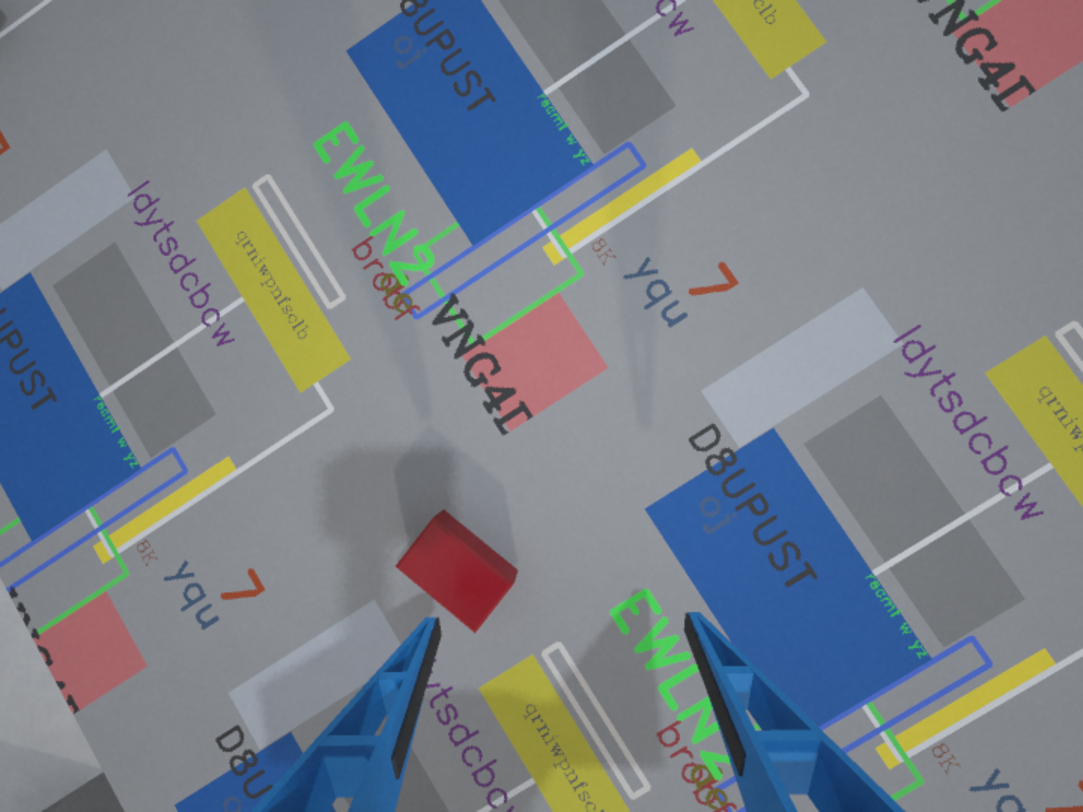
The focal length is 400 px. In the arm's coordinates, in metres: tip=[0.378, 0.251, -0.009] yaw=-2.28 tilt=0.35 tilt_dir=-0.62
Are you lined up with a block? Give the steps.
Block: at (458, 570)
Spot straight below the gripper: (562, 585)
Offset right in the picture ≈ -0.031 m
Offset up in the picture ≈ 0.010 m
Picture right, in the arm's axes = (cos(yaw), sin(yaw)) = (cos(-2.28), sin(-2.28)) = (-0.651, -0.759)
Picture up, in the arm's axes = (-sin(yaw), cos(yaw)) = (0.759, -0.651)
Move = offset right × picture right + offset up × picture up = -0.031 × (-0.651, -0.759) + 0.010 × (0.759, -0.651) = (0.028, 0.017) m
Goal = tip + move = (0.378, 0.251) + (0.028, 0.017) = (0.406, 0.268) m
Length of the move = √(0.028² + 0.017²) = 0.033 m
Lined up (within 0.02 m)? 0.033 ≥ 0.02, so no
